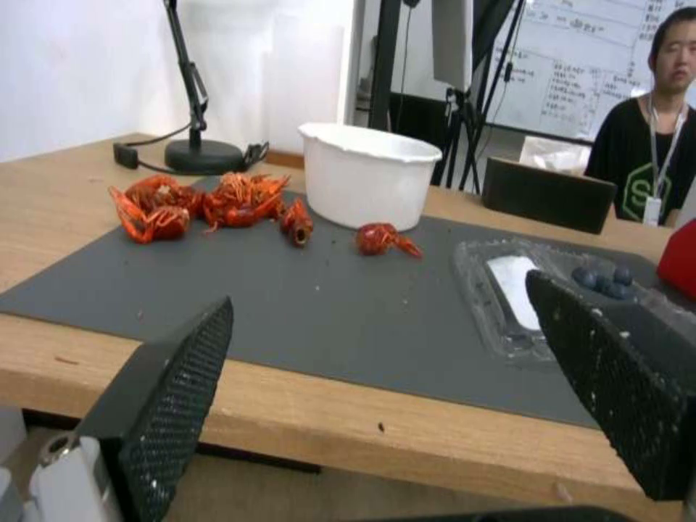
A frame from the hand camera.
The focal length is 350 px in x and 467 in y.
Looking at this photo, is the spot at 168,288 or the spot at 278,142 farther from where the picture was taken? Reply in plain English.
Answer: Of the spot at 168,288 and the spot at 278,142, the more distant from the viewpoint is the spot at 278,142.
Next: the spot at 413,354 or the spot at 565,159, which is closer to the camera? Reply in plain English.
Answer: Comparing how far the spot at 413,354 and the spot at 565,159 are from the camera, the nearer is the spot at 413,354.
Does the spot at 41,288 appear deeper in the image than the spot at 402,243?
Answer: No.
